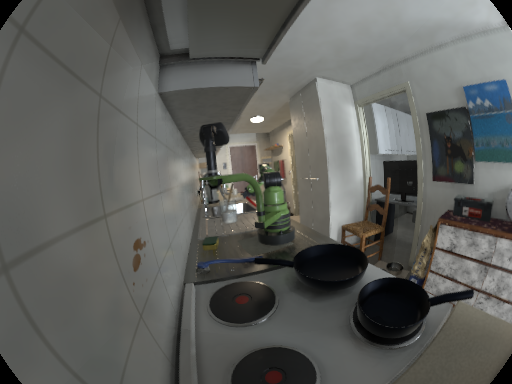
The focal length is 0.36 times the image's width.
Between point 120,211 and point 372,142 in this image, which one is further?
point 372,142

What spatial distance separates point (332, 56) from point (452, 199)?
187.2 cm

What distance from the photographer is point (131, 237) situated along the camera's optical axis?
0.750 feet

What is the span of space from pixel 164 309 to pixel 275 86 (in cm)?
260.5

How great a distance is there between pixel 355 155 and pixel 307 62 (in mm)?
1337

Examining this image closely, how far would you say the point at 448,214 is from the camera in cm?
95.3

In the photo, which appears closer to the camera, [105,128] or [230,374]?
[105,128]

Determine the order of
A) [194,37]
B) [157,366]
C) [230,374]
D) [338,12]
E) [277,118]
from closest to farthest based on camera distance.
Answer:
[157,366] < [230,374] < [194,37] < [338,12] < [277,118]

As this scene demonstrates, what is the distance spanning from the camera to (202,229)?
1.08 m

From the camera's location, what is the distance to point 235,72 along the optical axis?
491 mm

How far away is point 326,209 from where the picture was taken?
2184 millimetres

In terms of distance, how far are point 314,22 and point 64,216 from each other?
1691 millimetres

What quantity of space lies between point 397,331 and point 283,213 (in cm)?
63.0

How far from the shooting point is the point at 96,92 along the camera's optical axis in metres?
0.14

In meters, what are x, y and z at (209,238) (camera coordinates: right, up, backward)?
(-0.223, -0.223, -0.838)

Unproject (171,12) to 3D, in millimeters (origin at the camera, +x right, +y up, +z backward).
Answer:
(-196, 417, -242)

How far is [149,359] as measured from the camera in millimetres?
144

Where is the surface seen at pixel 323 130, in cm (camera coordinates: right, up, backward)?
(81.2, 74.0, -200.9)

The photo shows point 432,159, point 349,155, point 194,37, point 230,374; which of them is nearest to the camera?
point 230,374

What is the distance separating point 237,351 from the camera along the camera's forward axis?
262 mm

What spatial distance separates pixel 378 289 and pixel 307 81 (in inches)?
96.94

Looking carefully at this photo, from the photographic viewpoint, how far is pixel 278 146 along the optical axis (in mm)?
4667
